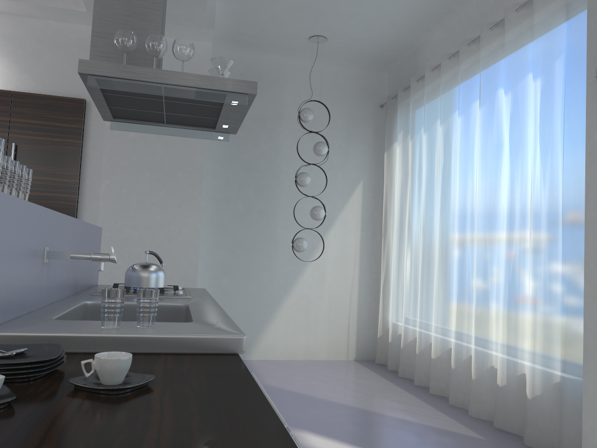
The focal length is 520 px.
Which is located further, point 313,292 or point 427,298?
point 313,292

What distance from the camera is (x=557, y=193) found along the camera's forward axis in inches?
132

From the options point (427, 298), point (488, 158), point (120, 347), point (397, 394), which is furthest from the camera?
point (427, 298)

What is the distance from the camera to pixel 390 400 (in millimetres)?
4375

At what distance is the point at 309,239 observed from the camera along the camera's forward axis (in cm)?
605

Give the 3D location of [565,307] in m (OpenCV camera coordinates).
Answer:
(1.63, 0.51, 3.17)

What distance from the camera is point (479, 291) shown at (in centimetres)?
400

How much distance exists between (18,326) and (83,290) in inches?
60.2

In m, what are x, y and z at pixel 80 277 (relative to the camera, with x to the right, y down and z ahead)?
(-1.20, 0.29, 2.84)

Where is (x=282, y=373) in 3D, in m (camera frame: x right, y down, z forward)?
(-0.16, 1.50, 5.19)

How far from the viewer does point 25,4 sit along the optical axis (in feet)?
14.5

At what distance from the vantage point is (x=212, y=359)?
4.82 ft

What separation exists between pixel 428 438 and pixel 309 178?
278 cm

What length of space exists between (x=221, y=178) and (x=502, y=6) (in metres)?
3.26

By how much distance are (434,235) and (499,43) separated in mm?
1763

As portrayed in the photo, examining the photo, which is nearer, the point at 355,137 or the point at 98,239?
the point at 98,239

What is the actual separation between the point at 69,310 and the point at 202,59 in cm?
353

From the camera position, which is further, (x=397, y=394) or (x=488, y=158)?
(x=397, y=394)

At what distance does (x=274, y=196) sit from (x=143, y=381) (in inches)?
193

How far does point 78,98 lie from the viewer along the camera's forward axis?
466 centimetres

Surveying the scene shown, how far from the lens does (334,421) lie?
373cm

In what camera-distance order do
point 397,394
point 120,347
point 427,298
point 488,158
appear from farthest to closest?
point 427,298
point 397,394
point 488,158
point 120,347

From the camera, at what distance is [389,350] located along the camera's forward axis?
556 cm
